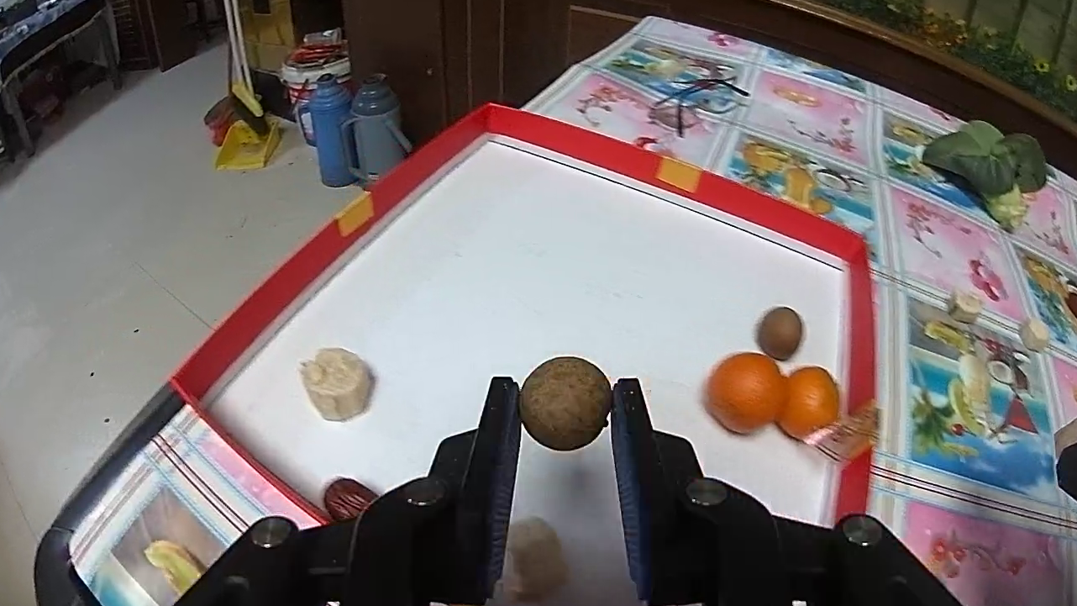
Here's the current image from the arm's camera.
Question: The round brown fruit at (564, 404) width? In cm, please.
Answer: 2.0 cm

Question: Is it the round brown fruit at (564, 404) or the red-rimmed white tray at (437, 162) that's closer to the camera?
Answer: the round brown fruit

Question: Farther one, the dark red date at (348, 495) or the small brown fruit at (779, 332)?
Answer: the small brown fruit

